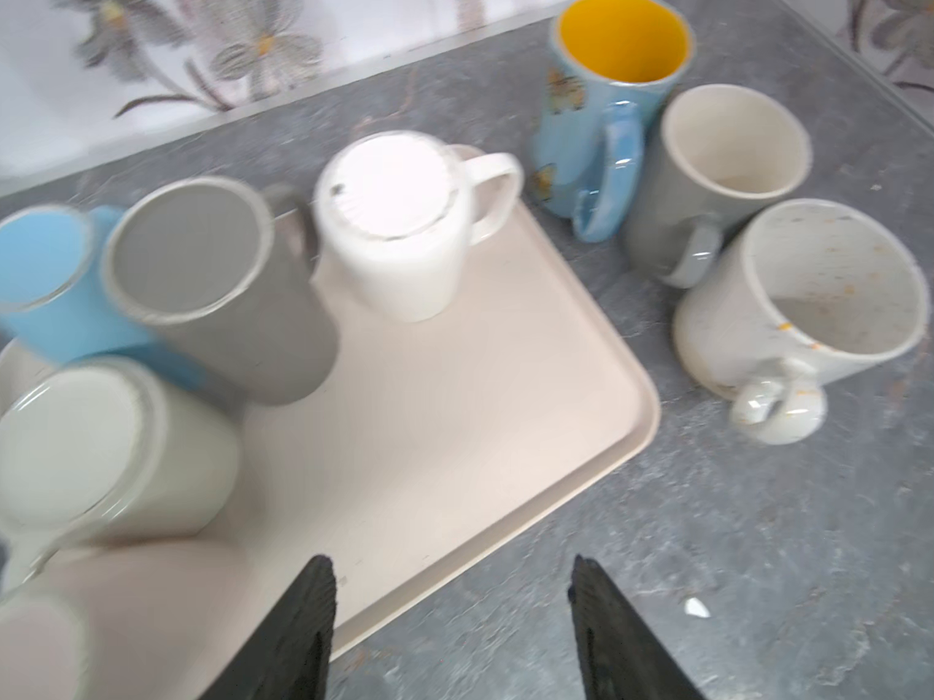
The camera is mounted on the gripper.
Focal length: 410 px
Q: What lateral correction lines the TCP up with the grey mug at (210,256)?
A) 109mm right
B) 109mm left
A: B) 109mm left
Q: Where's the white mug at (807,307) relative to the claw, left or right?
A) left
B) right
A: B) right
Q: how far forward along the gripper's axis is the light-blue mug at (30,271) relative to the finger tips
A) 263mm
B) 62mm
C) 541mm
D) 128mm
A: D) 128mm
